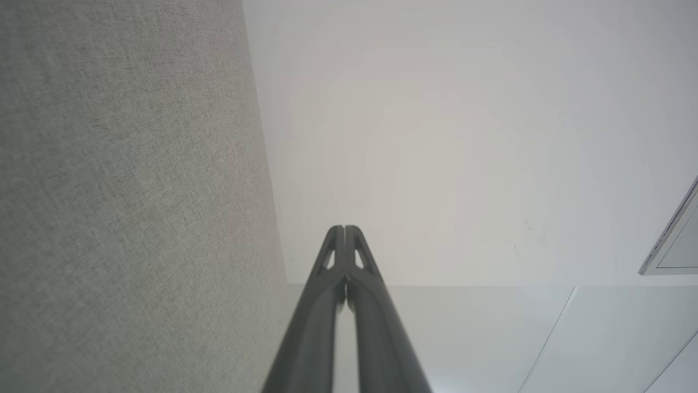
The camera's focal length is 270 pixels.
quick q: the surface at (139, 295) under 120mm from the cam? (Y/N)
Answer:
N.
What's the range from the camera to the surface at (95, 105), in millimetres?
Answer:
138mm.
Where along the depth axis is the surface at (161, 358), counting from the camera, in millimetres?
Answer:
177mm.
